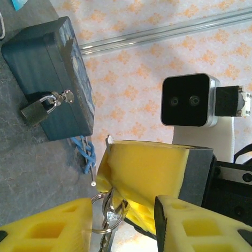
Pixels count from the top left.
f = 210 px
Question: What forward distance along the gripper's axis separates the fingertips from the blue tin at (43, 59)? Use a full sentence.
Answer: Along the gripper's pointing direction, the blue tin at (43, 59) lies ahead of the fingertips by 21.7 centimetres.

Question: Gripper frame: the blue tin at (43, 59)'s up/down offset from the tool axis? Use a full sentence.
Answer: Viewed through the wrist-mounted camera, the blue tin at (43, 59) is displaced vertically from the gripper's boresight by 3.4 centimetres up.

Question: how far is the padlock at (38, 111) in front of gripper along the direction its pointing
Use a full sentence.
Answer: Along where the gripper points, the separation between its tips and the padlock at (38, 111) is 20.4 centimetres.

